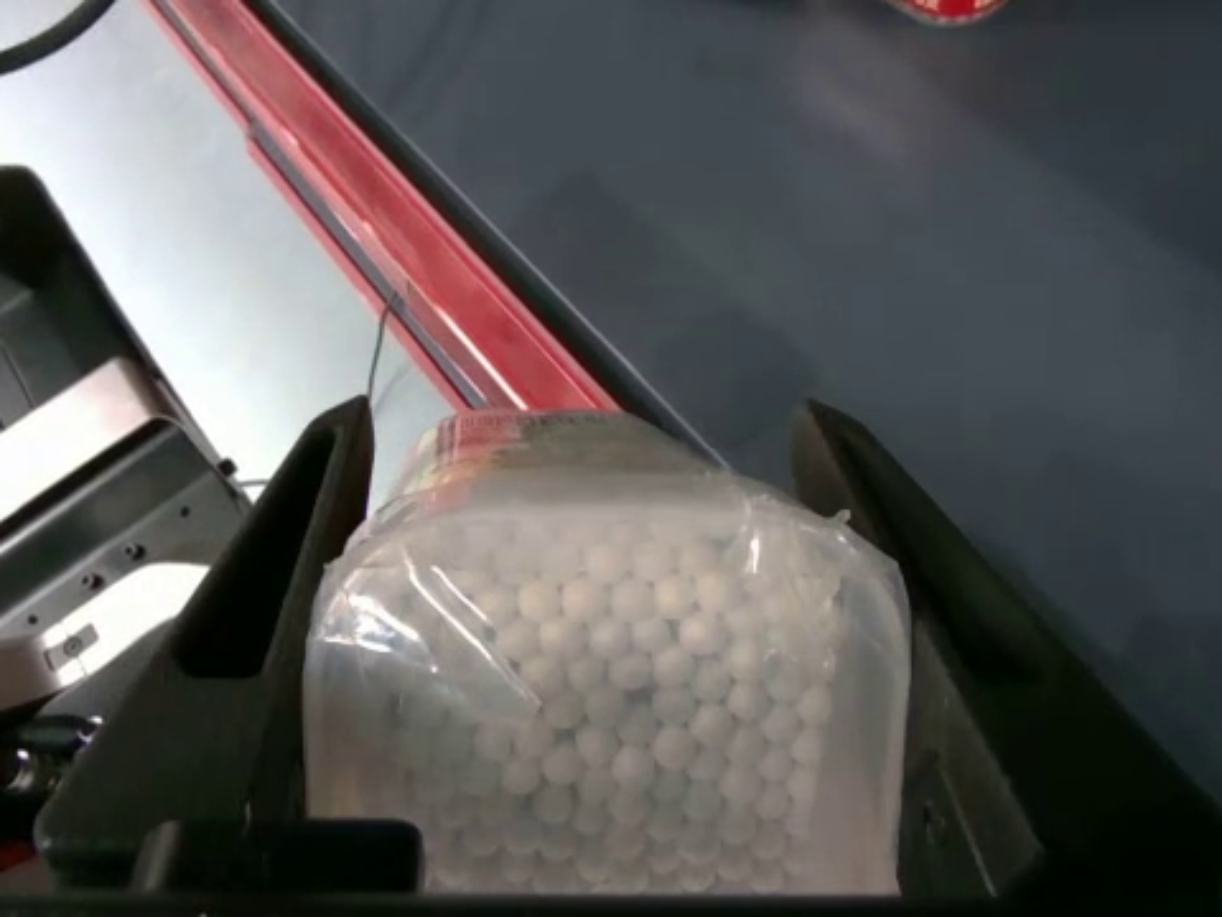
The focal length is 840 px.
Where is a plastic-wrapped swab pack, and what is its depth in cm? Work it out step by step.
Pixel: (604, 696)
Edges: (309, 653), (907, 653)
Apparent size = 907 - 309 = 598 px
True size ~ 6.4 cm
Distance = focal length * true size / apparent size = 840 * 6.4 / 598 = 9.0 cm
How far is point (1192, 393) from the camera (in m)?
0.212
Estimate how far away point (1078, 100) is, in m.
0.246
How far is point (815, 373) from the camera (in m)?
0.241
